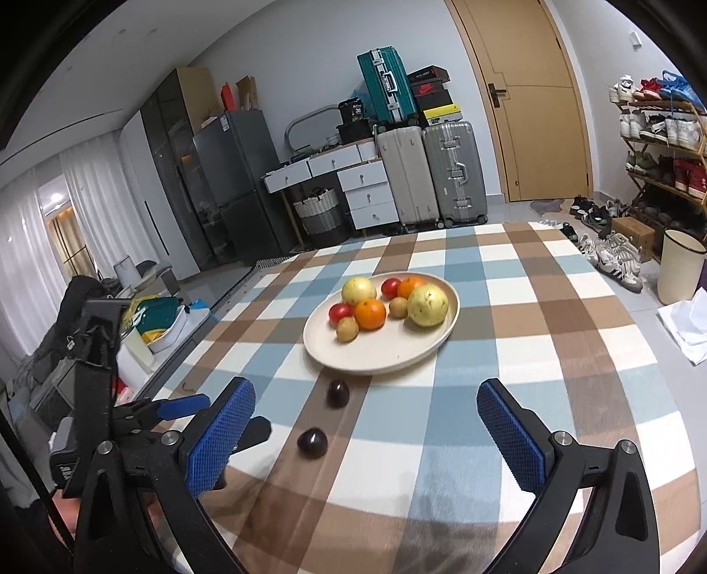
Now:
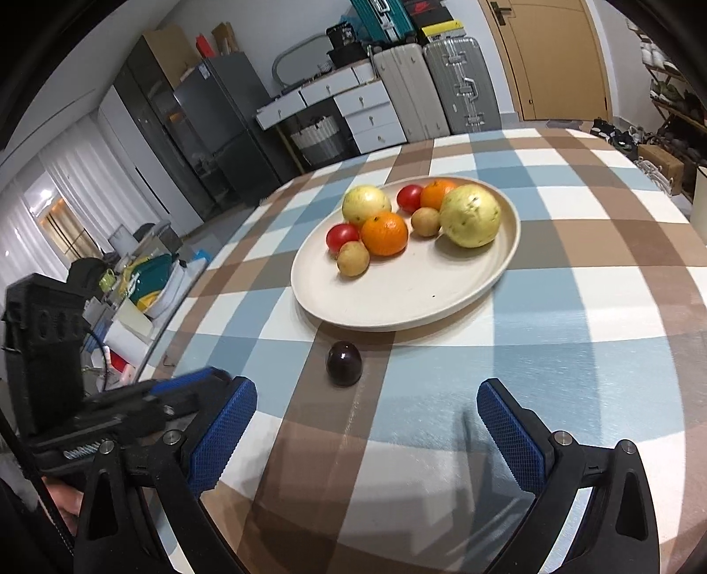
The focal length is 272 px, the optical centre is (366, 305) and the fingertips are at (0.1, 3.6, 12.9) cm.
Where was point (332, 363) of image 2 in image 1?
[330, 392]
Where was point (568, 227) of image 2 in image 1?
[501, 310]
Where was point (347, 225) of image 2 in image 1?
[344, 305]
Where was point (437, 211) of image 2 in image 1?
[406, 300]
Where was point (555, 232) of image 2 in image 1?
[490, 314]
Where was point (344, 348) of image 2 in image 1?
[339, 383]
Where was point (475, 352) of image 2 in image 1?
[421, 389]
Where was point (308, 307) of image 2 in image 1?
[315, 356]
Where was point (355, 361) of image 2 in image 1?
[345, 392]
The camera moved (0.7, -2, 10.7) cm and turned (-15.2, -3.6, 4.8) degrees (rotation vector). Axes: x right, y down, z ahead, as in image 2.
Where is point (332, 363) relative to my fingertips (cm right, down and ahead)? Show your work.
In image 1: (330, 392)
Lens distortion: too large to triangulate
Depth ≈ 16.6 cm
Right of the camera = (x - centre x) × depth / focal length = (332 - 366) × 16.6 / 272 = -2.1 cm
Down from the camera = (y - centre y) × depth / focal length = (363 - 305) × 16.6 / 272 = 3.5 cm
From the fingertips = (right, down, depth) - fingertips = (-2.1, 3.5, 16.6) - (0.1, 3.6, 12.9) = (-2.2, -0.1, 3.7) cm
If I closed now, would that point be between the fingertips? no
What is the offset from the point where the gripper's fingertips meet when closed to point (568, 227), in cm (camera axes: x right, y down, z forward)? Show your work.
In image 1: (501, 310)
Lens distortion: too large to triangulate
Depth ≈ 18.4 cm
Right of the camera ≈ 17.9 cm
Down from the camera ≈ -7.0 cm
From the fingertips = (right, down, depth) - fingertips = (17.9, -7.0, 18.4) - (0.1, 3.6, 12.9) = (17.8, -10.6, 5.5) cm
If I closed now, would that point be between the fingertips? no
